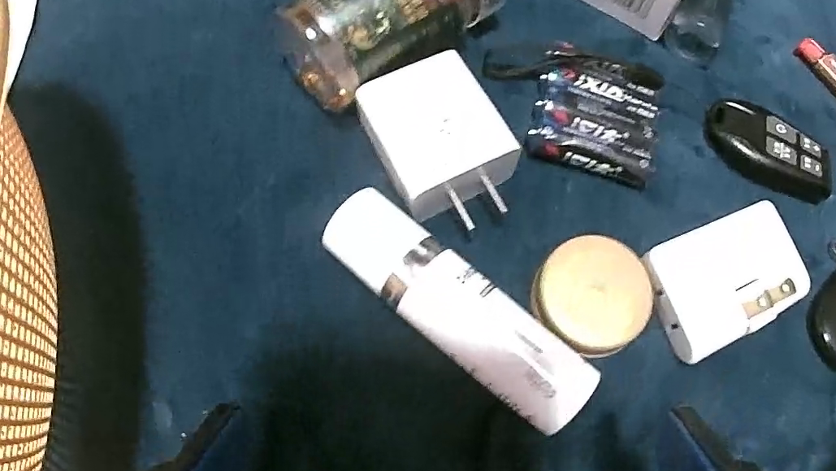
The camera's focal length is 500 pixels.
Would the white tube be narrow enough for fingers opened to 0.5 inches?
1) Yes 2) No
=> 2) No
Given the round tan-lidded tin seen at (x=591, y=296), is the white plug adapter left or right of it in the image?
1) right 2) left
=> 1) right
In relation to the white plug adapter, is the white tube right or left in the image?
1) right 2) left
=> 2) left
